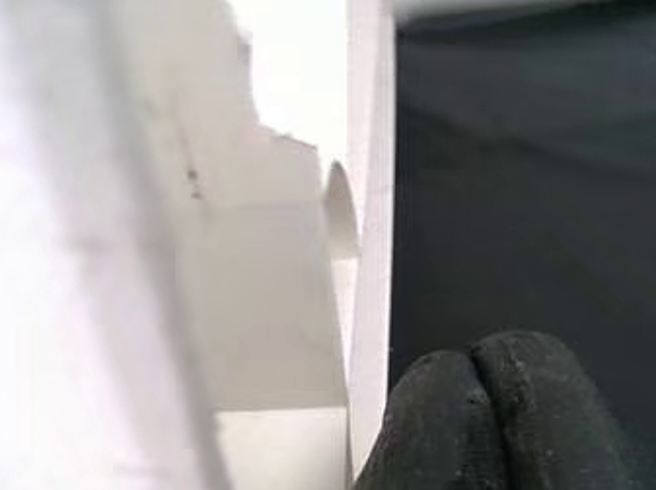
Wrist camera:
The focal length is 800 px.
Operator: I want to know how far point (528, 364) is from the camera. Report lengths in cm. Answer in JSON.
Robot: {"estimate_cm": 8.0}
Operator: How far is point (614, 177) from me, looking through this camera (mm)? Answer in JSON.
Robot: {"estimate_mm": 403}
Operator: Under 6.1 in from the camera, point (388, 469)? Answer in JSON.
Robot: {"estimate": true}
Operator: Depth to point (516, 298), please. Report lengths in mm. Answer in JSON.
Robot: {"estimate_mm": 328}
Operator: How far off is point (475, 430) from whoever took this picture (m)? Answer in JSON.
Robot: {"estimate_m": 0.072}
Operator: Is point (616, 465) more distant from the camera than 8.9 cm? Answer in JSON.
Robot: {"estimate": false}
